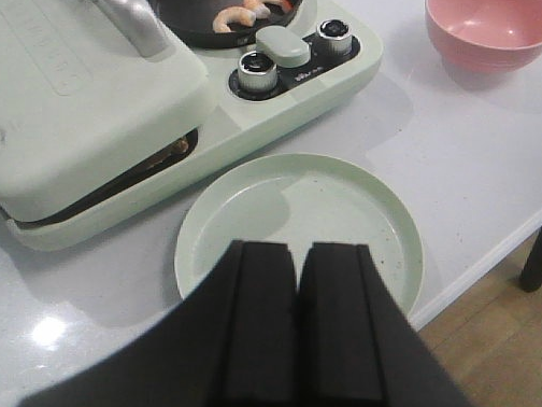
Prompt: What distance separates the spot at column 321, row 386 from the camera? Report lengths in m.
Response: Approximately 0.074 m.

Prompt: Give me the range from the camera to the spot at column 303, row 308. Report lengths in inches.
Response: The camera is 3.9 in from the spot at column 303, row 308.

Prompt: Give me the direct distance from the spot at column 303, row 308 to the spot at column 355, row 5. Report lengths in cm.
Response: Around 58.5 cm.

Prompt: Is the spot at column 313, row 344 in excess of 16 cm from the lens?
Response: no

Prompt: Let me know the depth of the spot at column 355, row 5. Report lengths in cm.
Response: That's 61.5 cm.

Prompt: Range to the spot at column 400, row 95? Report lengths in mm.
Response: About 524 mm.

